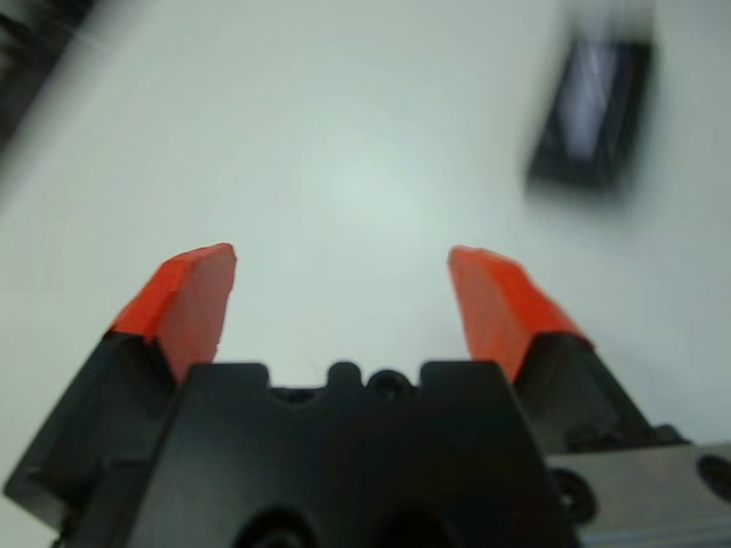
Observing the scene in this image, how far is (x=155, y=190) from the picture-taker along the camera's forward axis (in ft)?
1.131

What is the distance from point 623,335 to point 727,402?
0.053 m

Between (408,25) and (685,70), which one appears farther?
(408,25)

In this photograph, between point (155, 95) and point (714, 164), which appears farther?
point (155, 95)

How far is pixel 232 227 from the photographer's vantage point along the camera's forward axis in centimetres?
29.7

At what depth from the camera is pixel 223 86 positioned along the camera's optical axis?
0.360 m

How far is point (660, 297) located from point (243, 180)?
308 mm

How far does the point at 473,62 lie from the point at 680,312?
227 mm

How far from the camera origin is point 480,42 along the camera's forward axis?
0.275m

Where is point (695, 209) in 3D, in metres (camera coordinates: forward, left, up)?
(0.191, -0.201, 0.045)

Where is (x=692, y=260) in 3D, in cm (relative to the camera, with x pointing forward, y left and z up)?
(18.4, -19.1, 1.5)

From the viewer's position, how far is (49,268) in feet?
1.179

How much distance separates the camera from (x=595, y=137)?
0.663ft

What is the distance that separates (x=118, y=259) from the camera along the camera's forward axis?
329 mm

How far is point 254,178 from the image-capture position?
30.8cm

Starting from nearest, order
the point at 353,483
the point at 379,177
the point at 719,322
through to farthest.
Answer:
the point at 353,483, the point at 719,322, the point at 379,177

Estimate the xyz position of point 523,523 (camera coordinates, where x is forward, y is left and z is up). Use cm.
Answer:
(4.0, -2.1, -2.8)

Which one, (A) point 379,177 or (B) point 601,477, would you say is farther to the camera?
(A) point 379,177

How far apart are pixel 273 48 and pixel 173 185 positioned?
0.174m

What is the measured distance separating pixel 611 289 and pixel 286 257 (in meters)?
0.212

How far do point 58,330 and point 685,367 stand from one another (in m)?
0.467

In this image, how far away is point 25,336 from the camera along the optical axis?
334 mm

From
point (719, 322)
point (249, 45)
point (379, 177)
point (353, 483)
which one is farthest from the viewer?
point (249, 45)
